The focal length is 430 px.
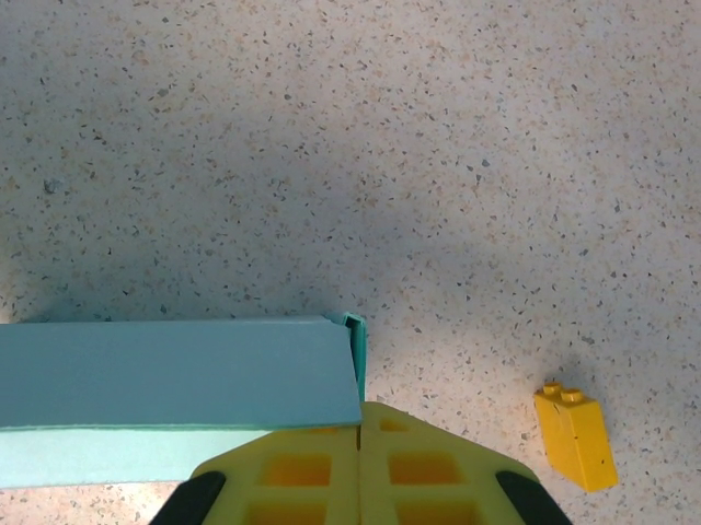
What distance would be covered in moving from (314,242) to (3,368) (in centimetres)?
13.9

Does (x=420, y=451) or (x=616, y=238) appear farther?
(x=616, y=238)

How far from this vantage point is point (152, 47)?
218 mm

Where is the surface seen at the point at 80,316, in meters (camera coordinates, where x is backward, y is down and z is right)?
(-0.205, 0.024, -0.131)

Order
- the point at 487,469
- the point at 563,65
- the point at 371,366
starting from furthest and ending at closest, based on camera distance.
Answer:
the point at 563,65, the point at 371,366, the point at 487,469

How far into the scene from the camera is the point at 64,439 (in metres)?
0.090

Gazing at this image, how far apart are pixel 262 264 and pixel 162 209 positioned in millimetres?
56

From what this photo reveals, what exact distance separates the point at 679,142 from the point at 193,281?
27.7 centimetres

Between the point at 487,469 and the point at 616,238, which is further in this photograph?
the point at 616,238

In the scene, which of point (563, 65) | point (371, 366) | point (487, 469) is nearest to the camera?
point (487, 469)

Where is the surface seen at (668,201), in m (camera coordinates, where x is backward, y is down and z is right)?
(-0.237, -0.036, 0.177)

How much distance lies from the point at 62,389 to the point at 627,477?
258 mm

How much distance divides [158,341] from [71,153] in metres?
0.159

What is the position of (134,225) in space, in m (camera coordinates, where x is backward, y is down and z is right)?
(-0.210, -0.020, -0.107)

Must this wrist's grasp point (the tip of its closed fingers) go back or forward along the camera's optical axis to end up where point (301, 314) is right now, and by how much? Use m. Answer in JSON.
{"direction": "forward", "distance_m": 0.121}

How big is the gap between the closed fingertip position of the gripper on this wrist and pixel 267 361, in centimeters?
2.5

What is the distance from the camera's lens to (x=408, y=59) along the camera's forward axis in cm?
23.0

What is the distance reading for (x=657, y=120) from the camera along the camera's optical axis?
0.790ft

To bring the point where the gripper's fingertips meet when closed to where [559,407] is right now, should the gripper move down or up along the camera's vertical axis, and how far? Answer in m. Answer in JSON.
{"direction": "down", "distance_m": 0.031}

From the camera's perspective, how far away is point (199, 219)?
213 mm

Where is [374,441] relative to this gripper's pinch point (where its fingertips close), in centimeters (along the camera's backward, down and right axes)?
(2.0, -0.5, 0.2)

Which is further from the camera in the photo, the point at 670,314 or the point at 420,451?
the point at 670,314

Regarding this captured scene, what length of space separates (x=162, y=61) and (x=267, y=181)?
0.270 ft

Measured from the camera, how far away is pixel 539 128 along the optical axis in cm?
23.4

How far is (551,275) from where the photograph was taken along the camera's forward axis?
0.228 m

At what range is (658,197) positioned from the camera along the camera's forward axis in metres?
0.237

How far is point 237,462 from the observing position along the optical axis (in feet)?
0.219
